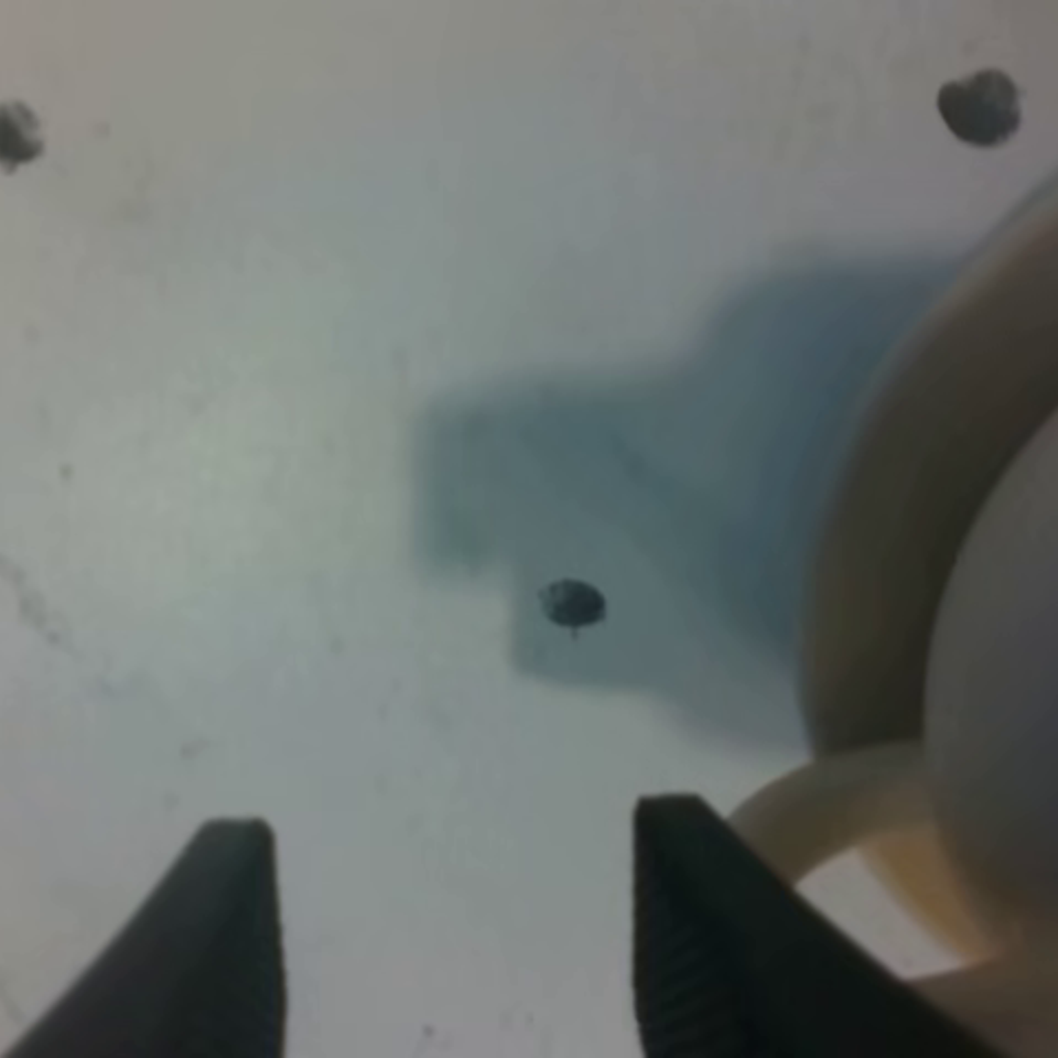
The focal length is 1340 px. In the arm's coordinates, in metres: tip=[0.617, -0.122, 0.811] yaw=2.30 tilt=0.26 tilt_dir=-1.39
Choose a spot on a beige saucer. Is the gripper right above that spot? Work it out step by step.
Beige saucer: at (1006, 342)
Where the gripper would land: (495, 666)
Error right in the picture ≈ 0.054 m
Error up in the picture ≈ 0.043 m
Picture right, in the arm's axes = (cos(yaw), sin(yaw)) = (cos(2.30), sin(2.30)) = (-0.666, 0.746)
Picture up, in the arm's axes = (-sin(yaw), cos(yaw)) = (-0.746, -0.666)
Move = error right × picture right + error up × picture up = 0.054 × (-0.666, 0.746) + 0.043 × (-0.746, -0.666) = (-0.068, 0.012) m
Target = tip + move = (0.617, -0.122) + (-0.068, 0.012) = (0.549, -0.110) m
Length of the move = √((-0.068)² + 0.012²) = 0.069 m
Lined up (within 0.02 m)? 0.069 ≥ 0.02, so no
